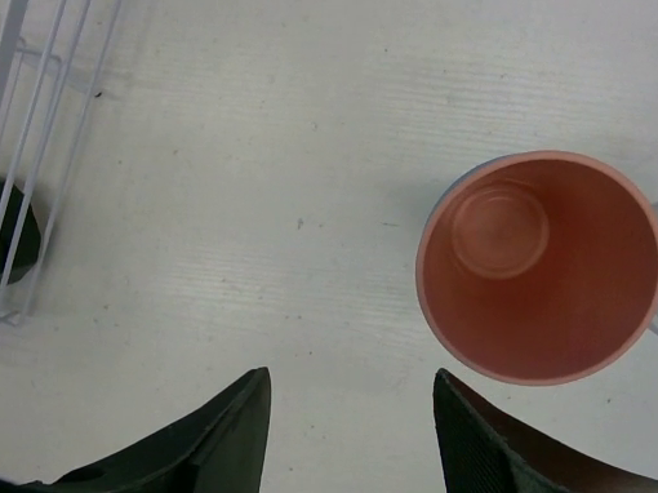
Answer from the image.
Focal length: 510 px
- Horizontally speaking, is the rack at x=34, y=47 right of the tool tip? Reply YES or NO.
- NO
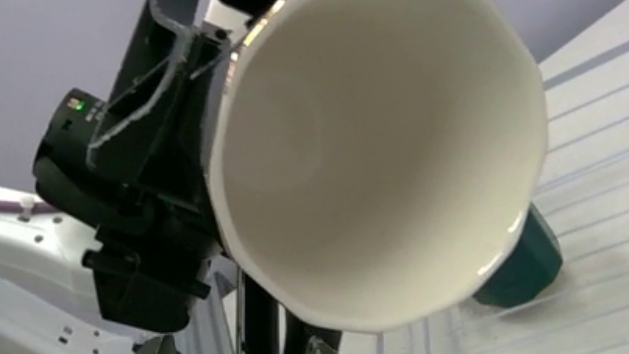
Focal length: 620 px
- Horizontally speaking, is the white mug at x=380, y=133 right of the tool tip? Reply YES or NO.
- YES
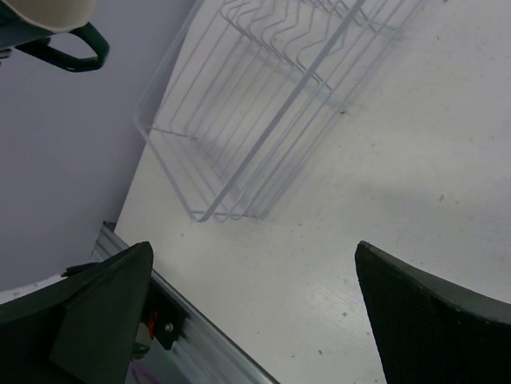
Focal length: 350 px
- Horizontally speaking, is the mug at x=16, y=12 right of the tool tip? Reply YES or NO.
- NO
